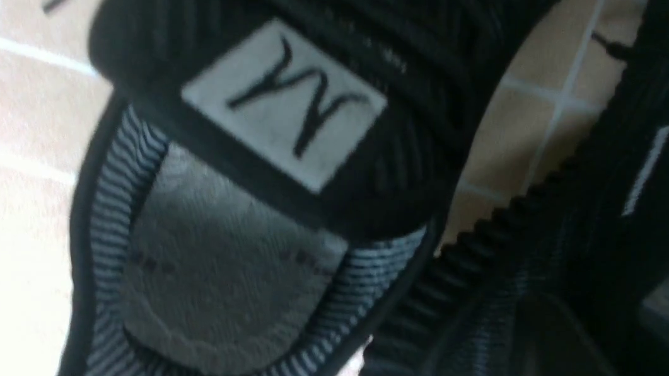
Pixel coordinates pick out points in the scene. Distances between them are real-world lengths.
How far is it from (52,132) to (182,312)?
0.082 m

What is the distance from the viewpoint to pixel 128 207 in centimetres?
15.3

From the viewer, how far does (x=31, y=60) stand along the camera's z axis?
197 millimetres

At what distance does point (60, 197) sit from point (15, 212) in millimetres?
17

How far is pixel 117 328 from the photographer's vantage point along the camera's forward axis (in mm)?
136

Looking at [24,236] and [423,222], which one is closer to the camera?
[423,222]

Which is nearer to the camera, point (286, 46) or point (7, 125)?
point (286, 46)

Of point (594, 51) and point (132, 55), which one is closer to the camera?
point (132, 55)

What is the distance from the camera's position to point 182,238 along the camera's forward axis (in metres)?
0.174

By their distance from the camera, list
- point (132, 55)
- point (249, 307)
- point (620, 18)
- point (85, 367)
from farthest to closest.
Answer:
point (620, 18) → point (249, 307) → point (85, 367) → point (132, 55)

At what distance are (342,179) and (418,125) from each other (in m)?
0.024

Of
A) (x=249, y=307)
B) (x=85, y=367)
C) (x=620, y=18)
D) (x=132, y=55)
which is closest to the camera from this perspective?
(x=132, y=55)

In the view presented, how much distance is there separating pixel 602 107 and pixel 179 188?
0.146m

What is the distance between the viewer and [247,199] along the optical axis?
0.175 meters

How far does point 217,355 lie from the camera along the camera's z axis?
0.173 metres

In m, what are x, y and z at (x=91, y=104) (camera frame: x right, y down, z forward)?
(-0.084, -0.029, 0.200)

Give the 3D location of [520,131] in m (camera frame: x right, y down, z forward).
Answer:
(0.066, -0.020, 0.202)

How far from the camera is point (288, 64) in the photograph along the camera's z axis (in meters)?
0.093

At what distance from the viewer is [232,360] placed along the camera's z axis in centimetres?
17.3

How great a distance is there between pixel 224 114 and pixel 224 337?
4.29 inches

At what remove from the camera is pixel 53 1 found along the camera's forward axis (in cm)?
19.4

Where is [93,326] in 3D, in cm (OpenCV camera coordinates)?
(-5.2, 3.0, 12.5)
